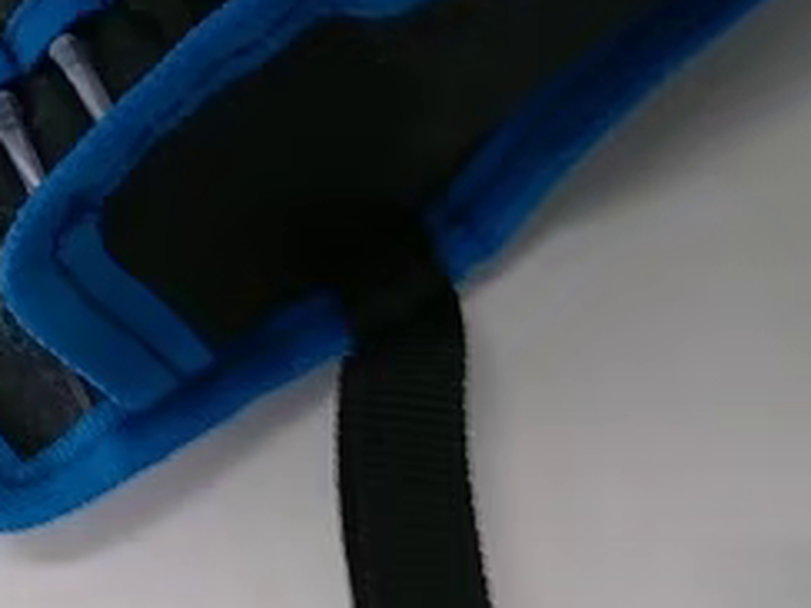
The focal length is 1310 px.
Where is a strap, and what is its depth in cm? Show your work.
Position in the image: (423, 506)
Endpoints: (344, 532), (476, 516)
Apparent size = √((476 - 344)² + (532 - 516)²) = 133 px
Physical size ≈ 1.6 cm
Distance from the camera = focal length · physical size / apparent size = 1310 · 1.6 / 133 = 15.8 cm
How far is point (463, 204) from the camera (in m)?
0.164
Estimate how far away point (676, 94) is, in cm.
16.1
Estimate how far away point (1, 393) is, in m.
0.187
